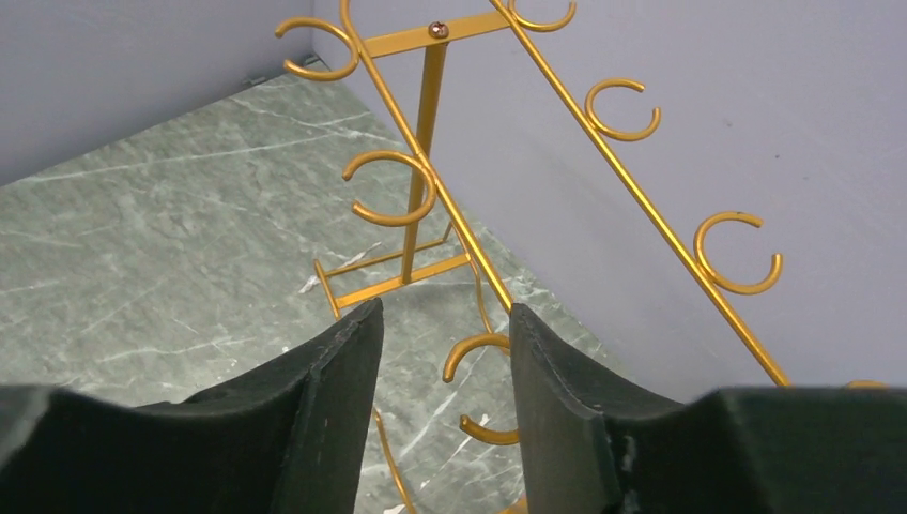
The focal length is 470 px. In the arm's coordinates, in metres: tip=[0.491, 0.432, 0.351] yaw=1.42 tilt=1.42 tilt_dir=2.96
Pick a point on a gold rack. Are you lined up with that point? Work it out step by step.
Gold rack: pixel (432, 36)
Spot straight below the gripper: (385, 456)
Offset right in the image ≈ -0.010 m (measured parallel to the ground, though from here the point appears right of the landing spot)
Offset up in the image ≈ 0.137 m
Image right, in the arm's axes = (cos(yaw), sin(yaw)) = (cos(1.42), sin(1.42)) = (0.150, 0.989)
Image up, in the arm's axes = (-sin(yaw), cos(yaw)) = (-0.989, 0.150)
Move = offset right × image right + offset up × image up = -0.010 × (0.150, 0.989) + 0.137 × (-0.989, 0.150) = (-0.137, 0.011) m
Target = tip + move = (0.491, 0.432) + (-0.137, 0.011) = (0.354, 0.443) m
Length of the move = √((-0.137)² + 0.011²) = 0.137 m
Lined up (within 0.02 m)? 0.137 ≥ 0.02, so no
